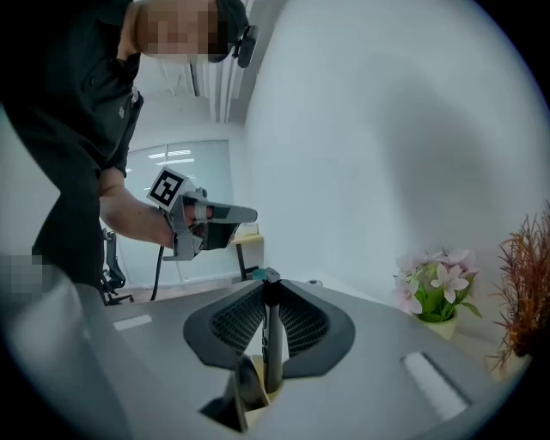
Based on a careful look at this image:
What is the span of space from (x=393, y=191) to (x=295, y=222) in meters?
0.555

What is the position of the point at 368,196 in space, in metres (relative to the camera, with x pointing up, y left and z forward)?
(0.063, -0.272, 0.328)

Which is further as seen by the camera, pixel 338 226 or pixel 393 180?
pixel 338 226

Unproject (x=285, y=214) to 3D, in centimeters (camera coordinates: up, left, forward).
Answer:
(2.5, -7.6, 89.5)

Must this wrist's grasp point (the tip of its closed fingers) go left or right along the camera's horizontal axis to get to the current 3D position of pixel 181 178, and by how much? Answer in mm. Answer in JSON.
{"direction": "left", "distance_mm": 142}

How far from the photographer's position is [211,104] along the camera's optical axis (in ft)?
4.805

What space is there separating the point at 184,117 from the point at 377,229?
2.911 metres

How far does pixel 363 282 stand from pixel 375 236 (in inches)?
6.44

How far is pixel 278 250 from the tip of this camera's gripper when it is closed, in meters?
1.029

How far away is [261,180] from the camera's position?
135.0 cm

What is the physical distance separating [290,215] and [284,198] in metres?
0.132

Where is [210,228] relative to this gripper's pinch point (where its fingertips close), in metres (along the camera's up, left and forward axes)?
(0.033, 0.119, 0.131)

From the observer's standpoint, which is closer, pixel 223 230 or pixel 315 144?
pixel 223 230

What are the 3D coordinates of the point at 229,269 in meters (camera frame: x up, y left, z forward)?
(-0.827, 0.735, 1.939)

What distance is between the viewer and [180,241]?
0.190 metres

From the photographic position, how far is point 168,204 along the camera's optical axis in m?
0.167

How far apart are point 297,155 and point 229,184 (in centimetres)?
165.4

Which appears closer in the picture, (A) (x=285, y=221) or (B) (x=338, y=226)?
(B) (x=338, y=226)

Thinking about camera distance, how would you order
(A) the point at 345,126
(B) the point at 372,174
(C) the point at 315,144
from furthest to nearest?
(C) the point at 315,144 → (A) the point at 345,126 → (B) the point at 372,174

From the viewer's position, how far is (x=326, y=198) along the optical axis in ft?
1.635

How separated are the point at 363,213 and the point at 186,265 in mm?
2290

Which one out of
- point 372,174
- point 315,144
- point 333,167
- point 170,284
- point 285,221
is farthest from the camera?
point 170,284

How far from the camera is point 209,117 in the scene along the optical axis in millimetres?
1784

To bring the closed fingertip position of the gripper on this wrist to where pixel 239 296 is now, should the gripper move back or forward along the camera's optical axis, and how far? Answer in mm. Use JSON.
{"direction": "back", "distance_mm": 29}

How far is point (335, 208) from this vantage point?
0.460m

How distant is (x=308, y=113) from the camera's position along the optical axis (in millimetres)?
501

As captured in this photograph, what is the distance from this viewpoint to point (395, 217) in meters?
0.257
